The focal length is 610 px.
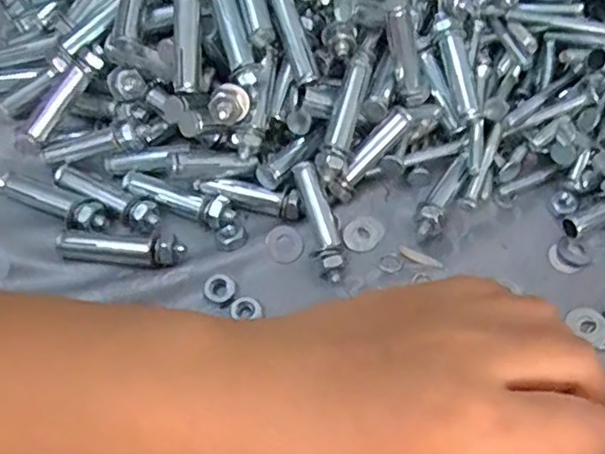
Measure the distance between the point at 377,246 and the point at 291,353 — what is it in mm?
103

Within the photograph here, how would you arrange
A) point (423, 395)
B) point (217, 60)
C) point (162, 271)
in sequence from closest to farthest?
point (423, 395)
point (162, 271)
point (217, 60)

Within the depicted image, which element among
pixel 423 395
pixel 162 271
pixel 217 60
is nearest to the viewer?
pixel 423 395

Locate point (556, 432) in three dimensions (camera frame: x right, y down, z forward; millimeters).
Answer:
(72, 58, 170)

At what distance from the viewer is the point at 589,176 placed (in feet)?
0.96

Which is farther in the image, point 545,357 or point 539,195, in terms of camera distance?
point 539,195

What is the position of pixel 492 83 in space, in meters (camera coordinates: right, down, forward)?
(0.096, -0.072, 0.305)

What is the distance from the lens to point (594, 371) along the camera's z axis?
0.620 feet

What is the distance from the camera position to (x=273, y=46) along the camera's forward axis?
0.936ft

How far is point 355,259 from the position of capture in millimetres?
276

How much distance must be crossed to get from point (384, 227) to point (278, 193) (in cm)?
5.1

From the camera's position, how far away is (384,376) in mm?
178

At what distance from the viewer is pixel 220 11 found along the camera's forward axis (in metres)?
0.28

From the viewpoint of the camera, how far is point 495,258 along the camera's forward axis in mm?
275

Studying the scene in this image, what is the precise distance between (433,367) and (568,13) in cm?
21.3

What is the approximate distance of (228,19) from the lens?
278mm

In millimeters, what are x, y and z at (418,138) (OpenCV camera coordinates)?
(58, -44, 303)

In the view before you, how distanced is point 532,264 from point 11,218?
236 millimetres

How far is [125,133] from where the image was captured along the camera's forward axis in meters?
0.29

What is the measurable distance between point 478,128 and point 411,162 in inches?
1.39

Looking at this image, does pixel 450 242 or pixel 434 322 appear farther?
pixel 450 242

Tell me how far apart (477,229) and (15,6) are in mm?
275

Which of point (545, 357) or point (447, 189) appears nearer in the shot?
point (545, 357)
